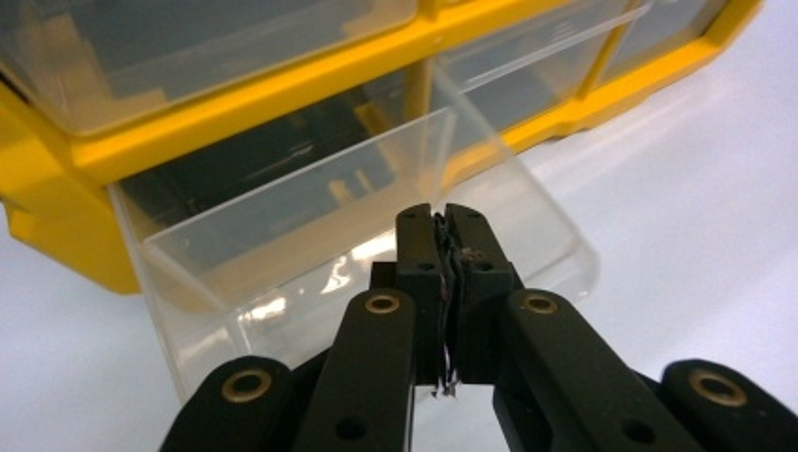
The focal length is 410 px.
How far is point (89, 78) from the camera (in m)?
0.10
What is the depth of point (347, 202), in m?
0.16
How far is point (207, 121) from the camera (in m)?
0.12
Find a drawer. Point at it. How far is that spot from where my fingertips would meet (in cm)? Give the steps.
Where the fingertips would meet: at (436, 249), depth ~ 11.2 cm
Drawer: at (253, 266), depth ~ 16.7 cm
Forward = object depth - fingertip depth = 16.7 - 11.2 = 5.5 cm
Right of the fingertips ~ -7.0 cm
Down from the fingertips ~ 1.0 cm
Total distance = sqrt(forward**2 + right**2 + down**2) = sqrt(5.5**2 + (-7.0)**2 + 1.0**2) = 9.0 cm
